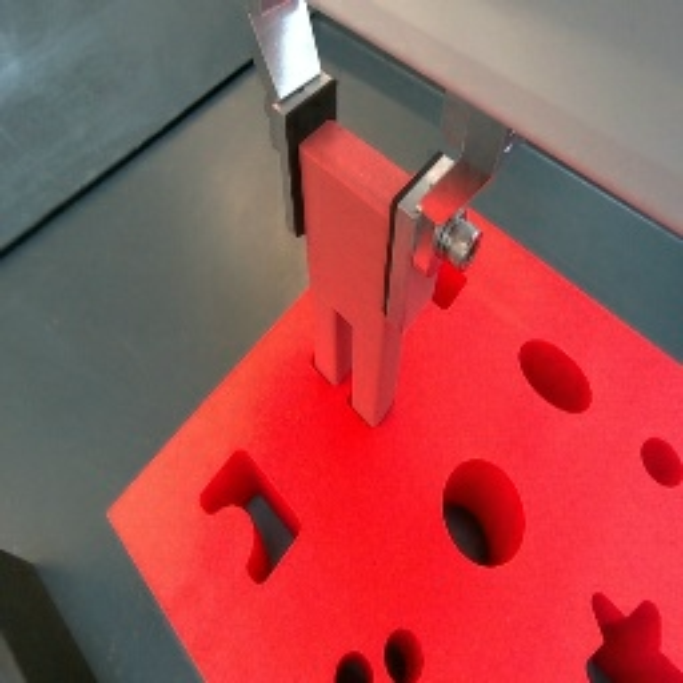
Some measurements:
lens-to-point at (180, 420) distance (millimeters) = 252
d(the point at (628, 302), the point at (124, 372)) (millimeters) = 344
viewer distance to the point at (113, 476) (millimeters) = 238
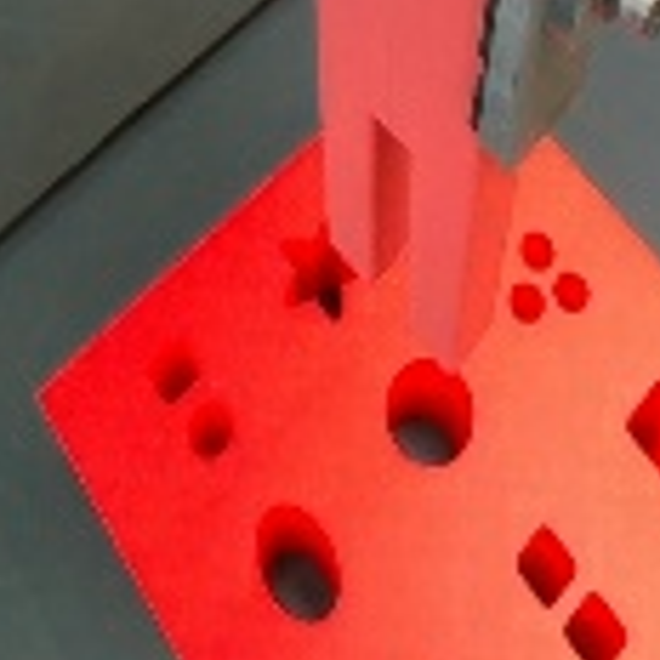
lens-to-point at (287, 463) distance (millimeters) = 357
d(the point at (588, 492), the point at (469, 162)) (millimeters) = 231
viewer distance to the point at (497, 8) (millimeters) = 118
